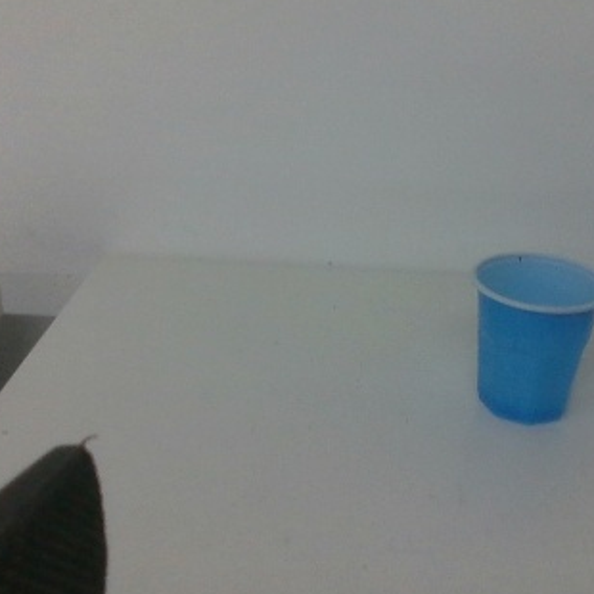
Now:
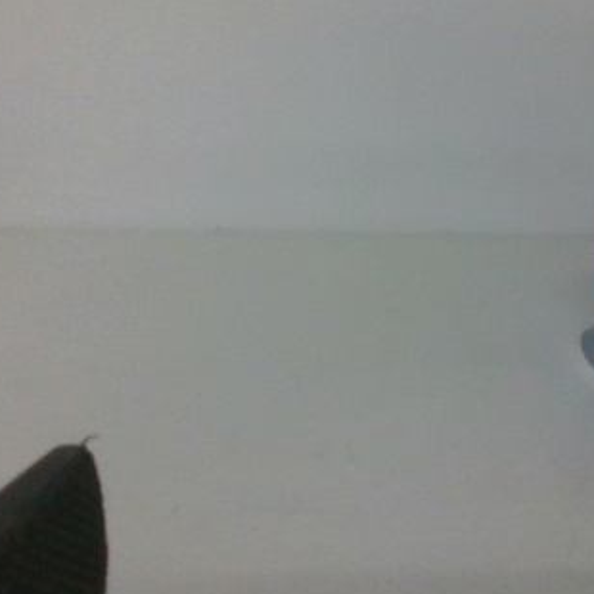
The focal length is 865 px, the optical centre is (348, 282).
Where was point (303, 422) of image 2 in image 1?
[411, 465]
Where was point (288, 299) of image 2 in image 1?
[397, 340]
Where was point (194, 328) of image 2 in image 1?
[305, 363]
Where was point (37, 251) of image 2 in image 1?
[158, 280]
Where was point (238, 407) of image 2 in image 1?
[346, 445]
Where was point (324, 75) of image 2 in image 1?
[444, 120]
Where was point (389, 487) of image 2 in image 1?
[497, 539]
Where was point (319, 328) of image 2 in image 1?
[427, 371]
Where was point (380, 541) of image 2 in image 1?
[487, 593]
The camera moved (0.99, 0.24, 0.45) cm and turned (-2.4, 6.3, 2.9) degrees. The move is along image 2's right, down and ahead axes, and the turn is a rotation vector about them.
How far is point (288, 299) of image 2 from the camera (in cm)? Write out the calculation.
Match in image 1: (397, 340)
Lens distortion: small
Without the rotation = (397, 340) rotated by (2.4, -6.3, -2.9) degrees = (304, 304)
Shift in x = 304 - 288 = 16 px
Pixels from centre = 304 - 348 = -44 px
Depth = (focal length * move right - pixels from centre * move ahead) / shift = (865 * 0.99 - (-44) * 0.45) / 16 = (856.35 - (-19.8)) / 16 = 876.15 / 16 = 54.8 cm
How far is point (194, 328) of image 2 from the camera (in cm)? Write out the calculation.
Match in image 1: (305, 363)
Lens distortion: small
Without the rotation = (305, 363) rotated by (2.4, -6.3, -2.9) degrees = (212, 332)
Shift in x = 212 - 194 = 18 px
Pixels from centre = 212 - 348 = -136 px
Depth = (focal length * move right - pixels from centre * move ahead) / shift = (865 * 0.99 - (-136) * 0.45) / 18 = (856.35 - (-61.2)) / 18 = 917.55 / 18 = 51.0 cm
